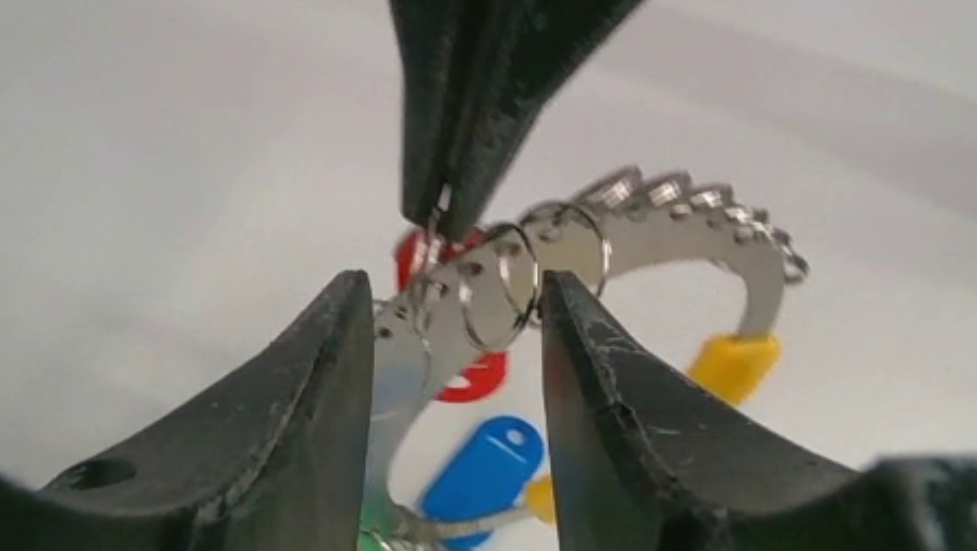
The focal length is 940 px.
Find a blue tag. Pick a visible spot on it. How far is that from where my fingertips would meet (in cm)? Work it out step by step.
Where the fingertips would meet: at (455, 293), depth ≈ 14.9 cm
Blue tag: at (477, 486), depth ≈ 27.6 cm
Ahead = object depth - fingertip depth = 27.6 - 14.9 = 12.7 cm
Right of the fingertips ≈ 0.5 cm
Down from the fingertips ≈ 7.2 cm
Distance = √(ahead² + right² + down²) = √(12.7² + 0.5² + 7.2²) = 14.6 cm
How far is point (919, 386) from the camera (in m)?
0.33
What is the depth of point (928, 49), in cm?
50.5
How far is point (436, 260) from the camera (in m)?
0.17
